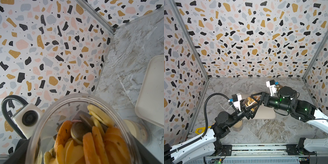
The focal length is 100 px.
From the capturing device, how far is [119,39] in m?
0.691

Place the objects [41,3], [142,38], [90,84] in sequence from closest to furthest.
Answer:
[142,38] < [41,3] < [90,84]

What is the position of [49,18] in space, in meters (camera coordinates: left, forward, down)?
(0.200, 0.602, -0.365)

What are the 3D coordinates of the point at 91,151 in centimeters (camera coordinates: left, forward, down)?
(-0.6, 6.0, 4.0)

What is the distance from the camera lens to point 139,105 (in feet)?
1.409

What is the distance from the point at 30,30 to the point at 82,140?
0.659 metres

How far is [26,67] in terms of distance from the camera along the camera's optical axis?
1.891 ft

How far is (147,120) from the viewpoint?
0.378 metres

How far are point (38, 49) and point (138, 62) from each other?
1.895 ft

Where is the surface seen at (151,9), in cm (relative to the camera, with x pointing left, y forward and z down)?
(-39.9, 55.3, -38.4)

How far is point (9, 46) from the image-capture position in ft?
1.744

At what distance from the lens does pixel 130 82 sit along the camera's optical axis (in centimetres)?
50.8

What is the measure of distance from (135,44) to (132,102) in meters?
0.313

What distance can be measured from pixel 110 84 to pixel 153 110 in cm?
27.7

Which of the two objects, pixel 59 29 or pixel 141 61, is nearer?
pixel 141 61

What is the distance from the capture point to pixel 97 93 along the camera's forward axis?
0.697 meters

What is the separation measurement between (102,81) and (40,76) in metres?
0.421

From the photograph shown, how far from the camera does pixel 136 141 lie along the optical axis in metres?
0.069

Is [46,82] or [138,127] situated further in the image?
[46,82]

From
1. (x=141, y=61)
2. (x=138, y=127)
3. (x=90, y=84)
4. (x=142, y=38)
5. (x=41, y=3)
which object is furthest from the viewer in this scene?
(x=90, y=84)

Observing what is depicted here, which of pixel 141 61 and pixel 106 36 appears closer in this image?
pixel 141 61

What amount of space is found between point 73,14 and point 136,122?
0.697 m

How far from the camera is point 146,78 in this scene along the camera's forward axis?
0.442m
